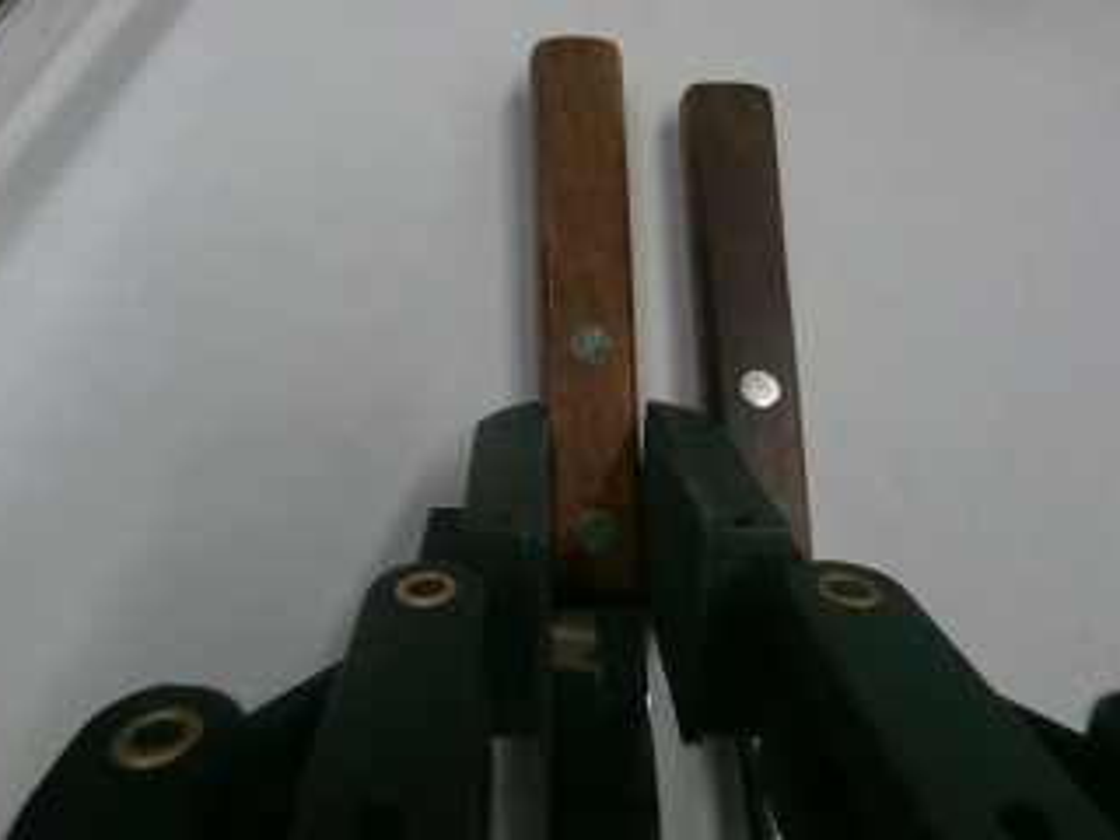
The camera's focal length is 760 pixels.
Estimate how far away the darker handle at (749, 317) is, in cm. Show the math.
Physical size ≈ 1.5 cm
Edge pixels: (699, 322), (793, 314)
Apparent size = sqrt((793 - 699)^2 + (322 - 314)^2) = 94 px
Depth = focal length * physical size / apparent size = 760 * 1.5 / 94 = 12.1 cm
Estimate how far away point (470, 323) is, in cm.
12.5
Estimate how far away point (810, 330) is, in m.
0.128
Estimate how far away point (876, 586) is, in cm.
6.8
